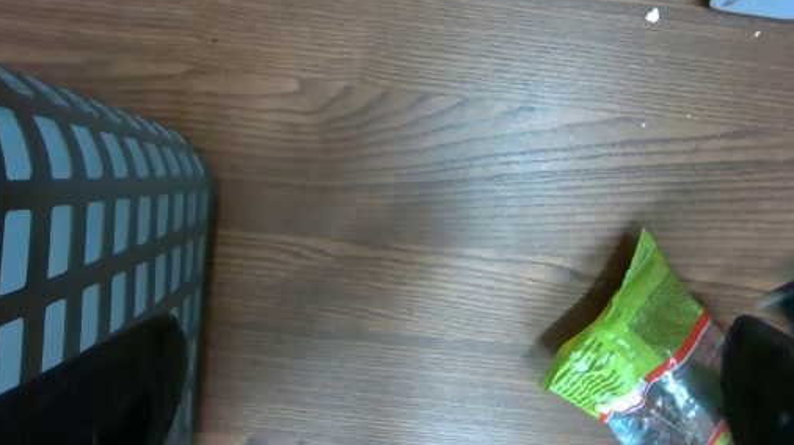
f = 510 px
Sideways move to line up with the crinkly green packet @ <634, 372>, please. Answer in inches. Just about 5.3 in to the right.
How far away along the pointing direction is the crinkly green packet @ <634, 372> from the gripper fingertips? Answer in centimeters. About 19.3 cm along the axis.
